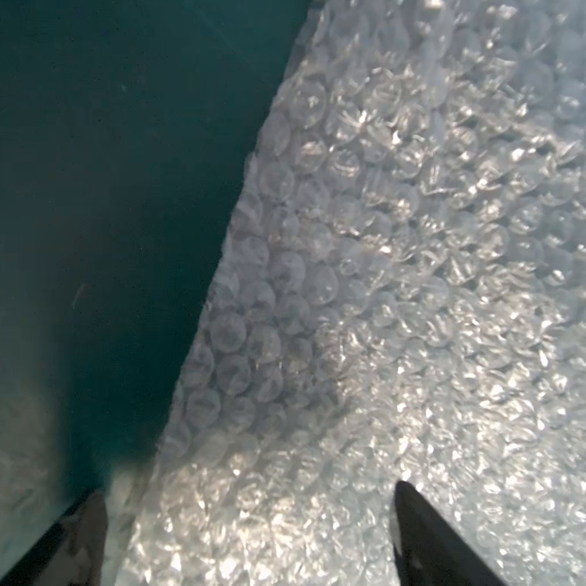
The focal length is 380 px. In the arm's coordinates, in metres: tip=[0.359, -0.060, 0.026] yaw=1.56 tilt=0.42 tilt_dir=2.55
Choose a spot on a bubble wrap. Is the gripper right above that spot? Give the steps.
Bubble wrap: at (533, 106)
Going straight down, the gripper lands at: (241, 445)
Error right in the picture ≈ 0.072 m
Error up in the picture ≈ 0.085 m
Picture right, in the arm's axes = (cos(yaw), sin(yaw)) = (cos(1.56), sin(1.56)) = (0.011, 1.000)
Picture up, in the arm's axes = (-sin(yaw), cos(yaw)) = (-1.000, 0.011)
Move = error right × picture right + error up × picture up = 0.072 × (0.011, 1.000) + 0.085 × (-1.000, 0.011) = (-0.084, 0.073) m
Goal = tip + move = (0.359, -0.060) + (-0.084, 0.073) = (0.275, 0.013) m
Length of the move = √((-0.084)² + 0.073²) = 0.111 m
Lined up (within 0.02 m)? 0.111 ≥ 0.02, so no
